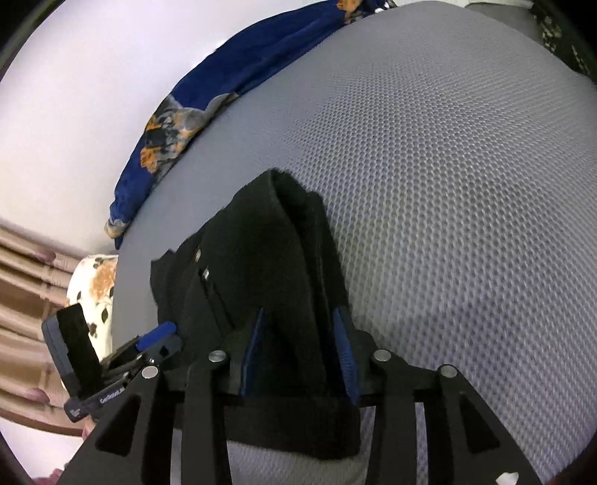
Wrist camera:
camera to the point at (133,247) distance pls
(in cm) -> 51.6 cm
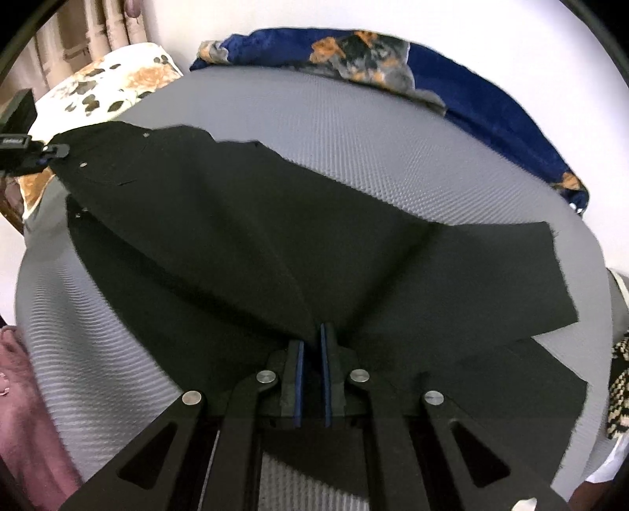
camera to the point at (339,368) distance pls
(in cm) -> 8.8 cm
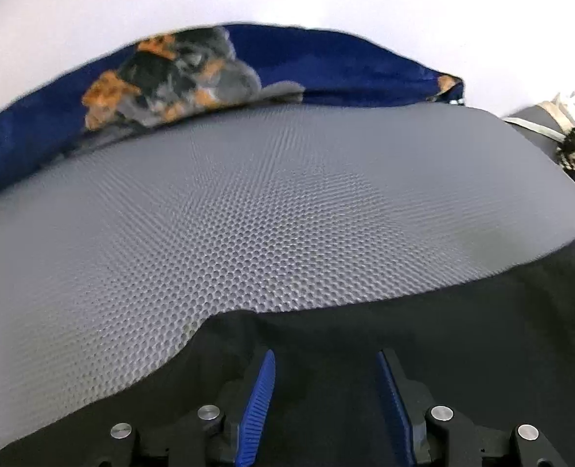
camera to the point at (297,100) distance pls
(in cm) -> 39.3 cm
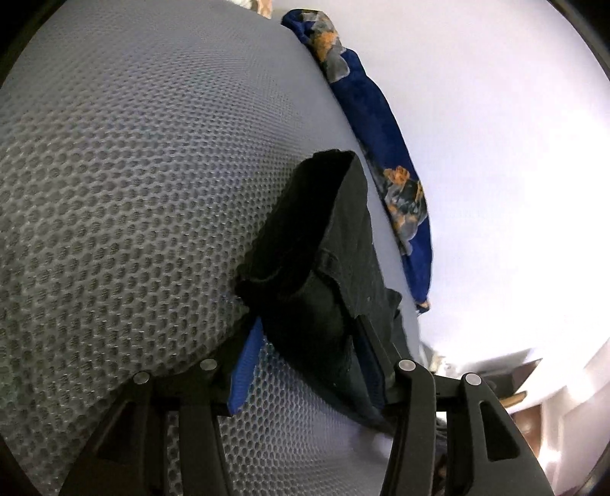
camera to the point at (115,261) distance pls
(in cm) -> 6.3 cm
